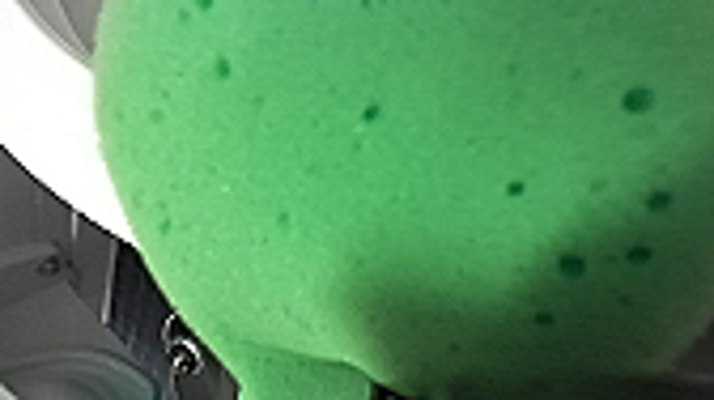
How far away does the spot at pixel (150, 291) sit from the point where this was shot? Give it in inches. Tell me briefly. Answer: 37 inches.
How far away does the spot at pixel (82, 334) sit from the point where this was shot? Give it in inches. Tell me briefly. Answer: 31 inches.
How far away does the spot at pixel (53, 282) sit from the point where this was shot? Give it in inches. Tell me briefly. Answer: 33 inches.
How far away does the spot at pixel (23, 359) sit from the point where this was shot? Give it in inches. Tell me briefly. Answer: 27 inches.
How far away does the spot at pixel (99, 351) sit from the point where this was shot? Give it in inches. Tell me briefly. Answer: 30 inches.
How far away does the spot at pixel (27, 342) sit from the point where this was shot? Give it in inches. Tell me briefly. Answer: 28 inches.
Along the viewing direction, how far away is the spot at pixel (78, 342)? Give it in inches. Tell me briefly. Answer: About 30 inches.
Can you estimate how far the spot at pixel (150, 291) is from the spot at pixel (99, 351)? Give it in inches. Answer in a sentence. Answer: It's about 7 inches.
